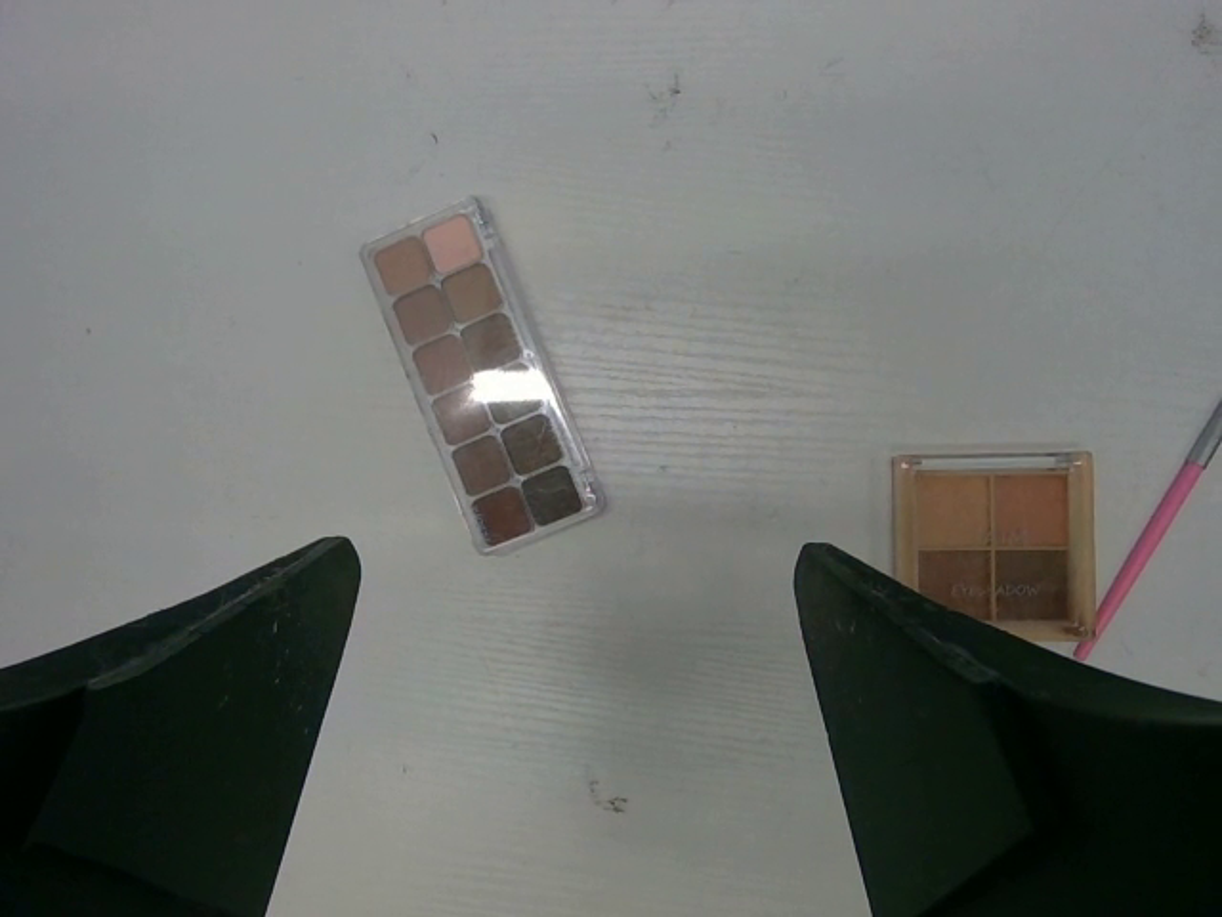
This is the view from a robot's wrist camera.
How far should the square tan palette at column 993, row 545 move left/right, up/down and forward/back, in the camera's frame, to reach where the long brown palette at column 482, row 375 is?
Answer: left 0.186 meters, up 0.063 meters, forward 0.021 meters
Suppose the fingers open to 0.027 meters. Is the long brown palette at column 482, row 375 narrow enough to slip between them? Answer yes or no.
Answer: no
